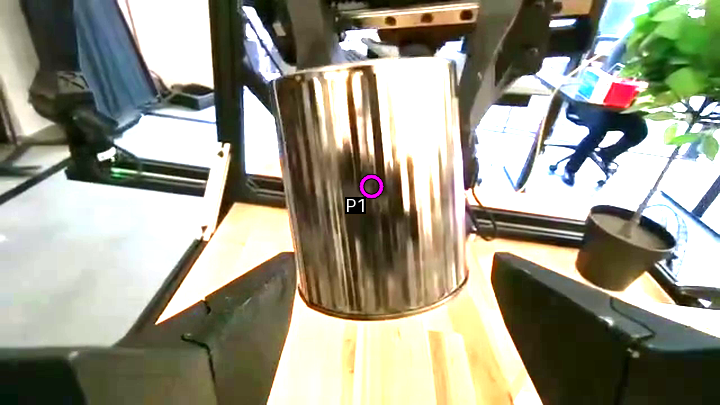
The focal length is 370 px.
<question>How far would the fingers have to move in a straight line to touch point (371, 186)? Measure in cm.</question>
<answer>Something like 2.5cm.</answer>
